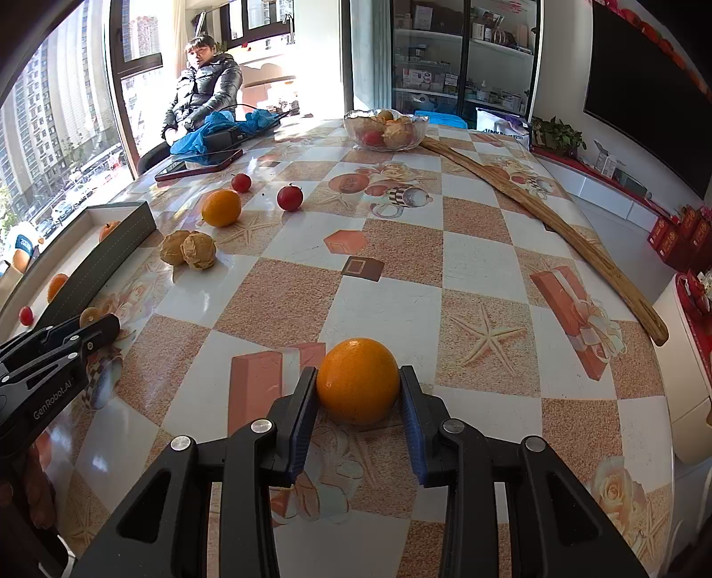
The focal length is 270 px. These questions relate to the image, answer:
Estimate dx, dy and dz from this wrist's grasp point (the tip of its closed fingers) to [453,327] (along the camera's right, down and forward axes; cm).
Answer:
(5.1, -2.3, 1.7)

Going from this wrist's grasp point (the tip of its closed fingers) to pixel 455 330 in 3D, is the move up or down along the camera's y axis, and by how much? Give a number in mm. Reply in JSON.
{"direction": "up", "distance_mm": 22}

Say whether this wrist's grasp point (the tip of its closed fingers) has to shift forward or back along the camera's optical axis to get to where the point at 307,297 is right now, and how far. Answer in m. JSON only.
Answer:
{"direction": "forward", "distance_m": 0.034}

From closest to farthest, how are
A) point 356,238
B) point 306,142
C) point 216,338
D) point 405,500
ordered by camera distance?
point 405,500 → point 216,338 → point 356,238 → point 306,142

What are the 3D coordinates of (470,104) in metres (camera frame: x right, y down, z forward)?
(0.689, -1.237, 1.264)

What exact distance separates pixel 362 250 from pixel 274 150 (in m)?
0.29

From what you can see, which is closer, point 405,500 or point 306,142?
point 405,500

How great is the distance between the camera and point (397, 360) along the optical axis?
134 millimetres

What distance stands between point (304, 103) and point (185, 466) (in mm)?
1414

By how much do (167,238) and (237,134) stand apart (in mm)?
340

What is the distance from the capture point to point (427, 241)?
19.7cm

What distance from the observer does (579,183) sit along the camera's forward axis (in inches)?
51.96

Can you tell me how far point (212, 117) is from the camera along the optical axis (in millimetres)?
364

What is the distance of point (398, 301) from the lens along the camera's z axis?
159 millimetres

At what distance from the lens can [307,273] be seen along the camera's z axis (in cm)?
17.6

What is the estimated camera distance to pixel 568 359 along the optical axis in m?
0.13

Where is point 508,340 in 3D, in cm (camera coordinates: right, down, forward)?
(8.5, 2.1, 13.9)

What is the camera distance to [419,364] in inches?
5.21

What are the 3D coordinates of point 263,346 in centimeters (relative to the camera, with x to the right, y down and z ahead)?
(-5.1, 2.2, 14.0)

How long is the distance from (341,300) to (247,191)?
19.5 cm

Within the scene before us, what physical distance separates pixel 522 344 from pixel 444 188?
7.43 inches

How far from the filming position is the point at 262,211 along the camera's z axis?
232mm

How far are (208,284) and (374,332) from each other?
11.9 centimetres

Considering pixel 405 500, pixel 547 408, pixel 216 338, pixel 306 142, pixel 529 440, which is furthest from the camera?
pixel 306 142

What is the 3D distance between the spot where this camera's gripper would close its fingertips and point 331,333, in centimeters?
3.1

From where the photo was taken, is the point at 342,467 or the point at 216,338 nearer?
the point at 342,467
